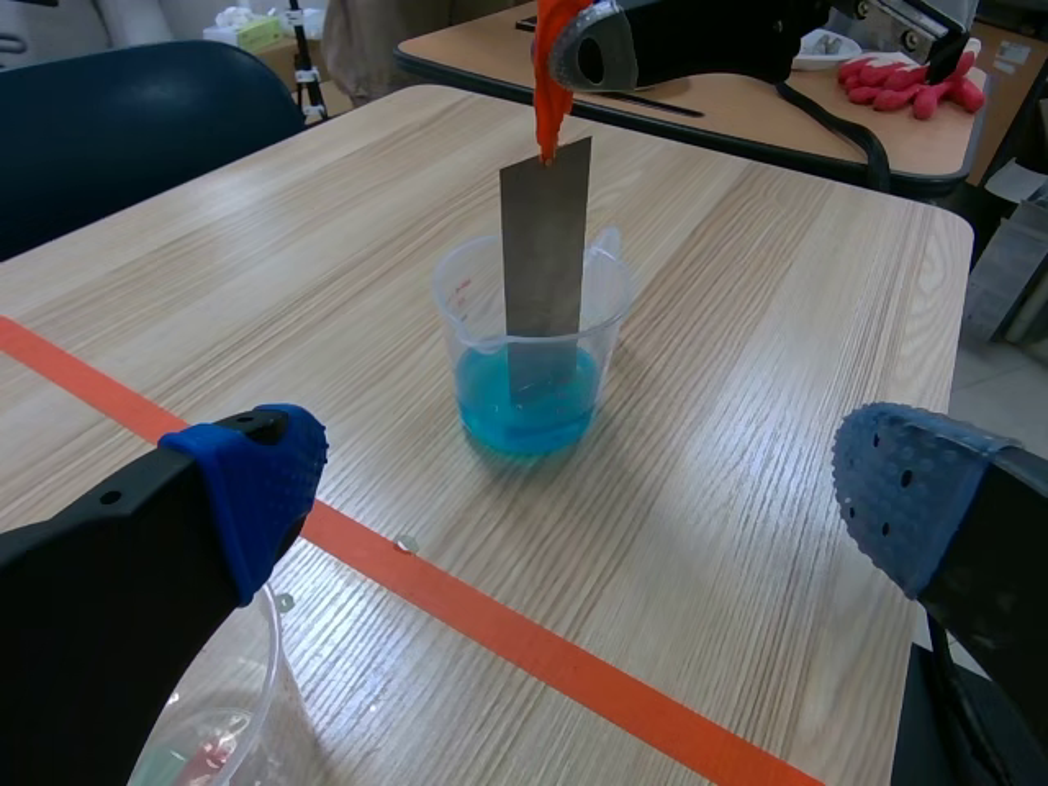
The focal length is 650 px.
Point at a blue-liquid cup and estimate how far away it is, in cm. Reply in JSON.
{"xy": [536, 418], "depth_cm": 32.0}
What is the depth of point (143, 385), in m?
0.374
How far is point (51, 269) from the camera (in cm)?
45.9
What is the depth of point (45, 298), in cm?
43.2
